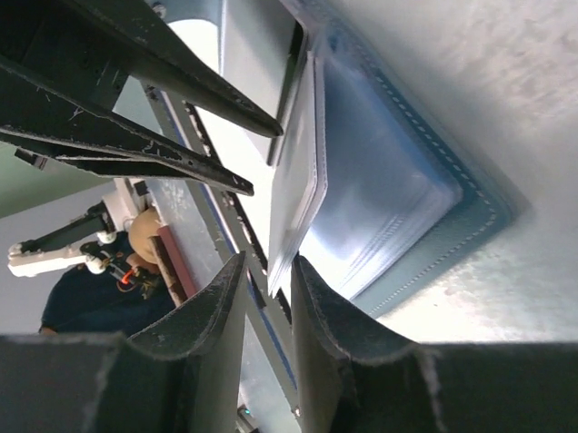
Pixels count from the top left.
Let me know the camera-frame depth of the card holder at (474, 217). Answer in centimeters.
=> Maybe 11.5 centimeters.
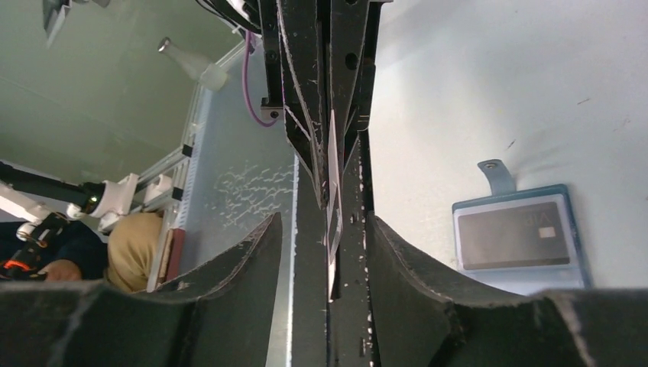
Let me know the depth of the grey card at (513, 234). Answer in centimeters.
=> Maybe 29.6 centimeters.
